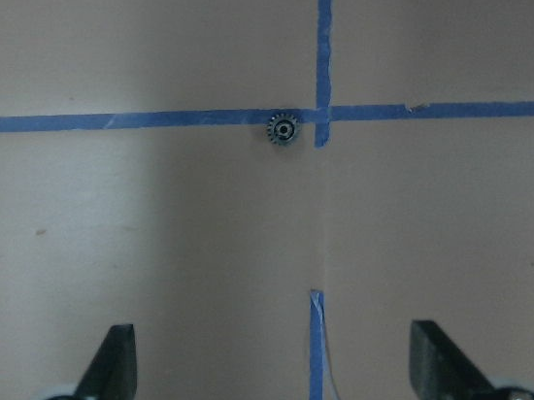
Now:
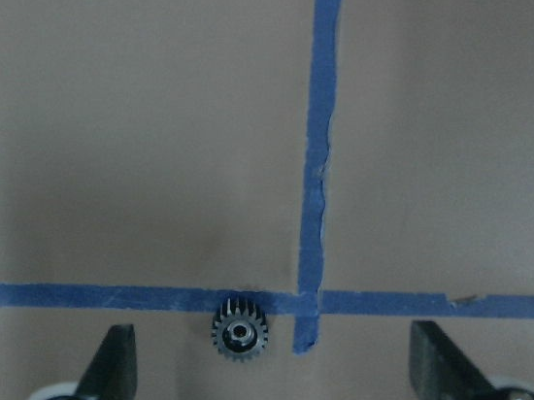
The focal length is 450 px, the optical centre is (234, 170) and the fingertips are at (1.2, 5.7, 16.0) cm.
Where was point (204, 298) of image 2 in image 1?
[261, 115]
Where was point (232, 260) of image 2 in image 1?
[276, 89]
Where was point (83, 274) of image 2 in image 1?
[188, 104]
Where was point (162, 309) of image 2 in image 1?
[236, 123]
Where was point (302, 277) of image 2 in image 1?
[318, 98]
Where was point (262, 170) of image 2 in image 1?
[292, 32]
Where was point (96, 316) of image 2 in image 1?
[196, 130]
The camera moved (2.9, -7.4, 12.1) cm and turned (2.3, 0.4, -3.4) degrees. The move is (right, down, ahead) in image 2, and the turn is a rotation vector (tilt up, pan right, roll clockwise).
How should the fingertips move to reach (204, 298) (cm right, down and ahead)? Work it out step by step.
In image 1: (261, 115)
Lens distortion: small
Corrected for the turn = (261, 115) rotated by (-2.3, -0.4, 3.4) degrees = (260, 135)
Parallax in y = 135 − 298 = -163 px
Pixels from centre = 135 − 170 = -35 px
Depth = (focal length × move down − pixels from centre × move ahead) / parallax = (450 × (-7.4) − (-35) × 12.1) / (-163) = (-3330 − (-423.5)) / (-163) = -2906.5 / (-163) = 17.8 cm
Right of the camera = (x − centre x) × depth / focal length = (204 − 234) × 17.8 / 450 = -1.2 cm
Down from the camera = (y − centre y) × depth / focal length = (298 − 170) × 17.8 / 450 = 5.1 cm
From the fingertips = (right, down, depth) − fingertips = (-1.2, 5.1, 17.8) − (1.2, 5.7, 16.0) = (-2.4, -0.6, 1.8) cm
If I closed now, would that point be between the fingertips? no
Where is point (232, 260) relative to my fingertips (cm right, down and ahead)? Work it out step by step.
In image 1: (276, 89)
Lens distortion: small
Corrected for the turn = (276, 89) rotated by (-2.3, -0.4, 3.4) degrees = (277, 110)
Parallax in y = 110 − 260 = -150 px
Pixels from centre = 110 − 170 = -60 px
Depth = (focal length × move down − pixels from centre × move ahead) / parallax = (450 × (-7.4) − (-60) × 12.1) / (-150) = (-3330 − (-726)) / (-150) = -2604 / (-150) = 17.4 cm
Right of the camera = (x − centre x) × depth / focal length = (232 − 234) × 17.4 / 450 = -0.1 cm
Down from the camera = (y − centre y) × depth / focal length = (260 − 170) × 17.4 / 450 = 3.5 cm
From the fingertips = (right, down, depth) − fingertips = (-0.1, 3.5, 17.4) − (1.2, 5.7, 16.0) = (-1.3, -2.2, 1.4) cm
If I closed now, would that point be between the fingertips? no
